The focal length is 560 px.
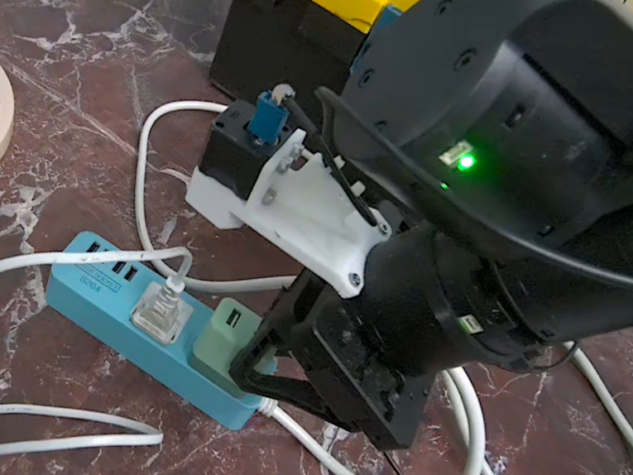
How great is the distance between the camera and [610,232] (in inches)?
8.04

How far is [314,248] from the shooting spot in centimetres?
25.9

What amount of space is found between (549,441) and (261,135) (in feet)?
1.171

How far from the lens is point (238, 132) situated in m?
0.259

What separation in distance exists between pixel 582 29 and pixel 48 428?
0.299 m

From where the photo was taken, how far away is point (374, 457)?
41.0 cm

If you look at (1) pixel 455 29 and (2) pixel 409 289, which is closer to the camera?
(1) pixel 455 29

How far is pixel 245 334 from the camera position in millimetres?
328

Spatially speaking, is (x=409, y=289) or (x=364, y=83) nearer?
(x=364, y=83)

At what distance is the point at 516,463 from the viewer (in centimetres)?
46.9

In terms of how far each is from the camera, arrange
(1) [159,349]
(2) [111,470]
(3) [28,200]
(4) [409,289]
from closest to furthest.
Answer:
(4) [409,289] → (2) [111,470] → (1) [159,349] → (3) [28,200]

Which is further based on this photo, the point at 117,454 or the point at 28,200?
the point at 28,200

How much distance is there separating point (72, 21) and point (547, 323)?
54.1 centimetres

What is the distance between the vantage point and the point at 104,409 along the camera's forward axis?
328 mm

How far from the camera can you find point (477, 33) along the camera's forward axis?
0.560 feet

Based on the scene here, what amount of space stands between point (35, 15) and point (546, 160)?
1.802 ft

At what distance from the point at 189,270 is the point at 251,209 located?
0.193 meters

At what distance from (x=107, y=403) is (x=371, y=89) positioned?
0.245 metres

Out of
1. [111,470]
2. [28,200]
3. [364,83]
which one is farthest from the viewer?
[28,200]

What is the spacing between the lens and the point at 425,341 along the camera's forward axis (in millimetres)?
250

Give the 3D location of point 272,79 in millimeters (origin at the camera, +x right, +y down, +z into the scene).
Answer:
(-47, -144, 564)

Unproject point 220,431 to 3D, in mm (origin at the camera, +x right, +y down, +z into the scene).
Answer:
(-63, 119, 361)

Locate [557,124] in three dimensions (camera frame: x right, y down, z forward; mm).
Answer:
(57, -27, 174)
